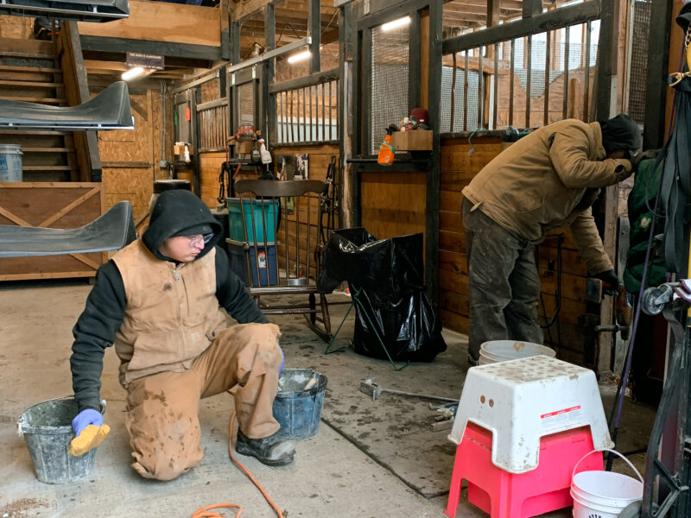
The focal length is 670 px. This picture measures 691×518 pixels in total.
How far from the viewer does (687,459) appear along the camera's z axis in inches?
65.9

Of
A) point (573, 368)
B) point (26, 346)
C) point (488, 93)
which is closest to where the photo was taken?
point (573, 368)

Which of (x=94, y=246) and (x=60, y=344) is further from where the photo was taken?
(x=60, y=344)

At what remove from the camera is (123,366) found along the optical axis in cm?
244

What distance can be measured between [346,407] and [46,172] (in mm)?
5143

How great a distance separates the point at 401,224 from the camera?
4.82 m

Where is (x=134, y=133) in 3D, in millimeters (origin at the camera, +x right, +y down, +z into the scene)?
(-3502, -2084, 11133)

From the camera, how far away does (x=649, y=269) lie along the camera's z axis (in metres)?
2.31

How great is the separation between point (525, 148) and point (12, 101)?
228 centimetres

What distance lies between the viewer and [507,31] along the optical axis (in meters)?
3.67

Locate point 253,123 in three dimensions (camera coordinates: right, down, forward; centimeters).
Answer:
(-101, -148, 736)

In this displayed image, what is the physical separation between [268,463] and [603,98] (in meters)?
2.22

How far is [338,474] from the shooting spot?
234cm

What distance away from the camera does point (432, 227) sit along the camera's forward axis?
4.39 meters

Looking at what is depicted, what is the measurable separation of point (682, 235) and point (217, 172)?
7817 mm

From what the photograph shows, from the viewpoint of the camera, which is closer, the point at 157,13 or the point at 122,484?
the point at 122,484

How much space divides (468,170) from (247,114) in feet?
13.6

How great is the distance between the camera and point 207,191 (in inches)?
377

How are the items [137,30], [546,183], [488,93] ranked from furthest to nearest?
1. [137,30]
2. [488,93]
3. [546,183]

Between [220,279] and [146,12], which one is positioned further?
[146,12]

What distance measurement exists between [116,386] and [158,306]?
119 cm

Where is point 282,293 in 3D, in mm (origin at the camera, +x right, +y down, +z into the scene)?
(-380, 204, 4016)

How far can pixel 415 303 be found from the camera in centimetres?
363
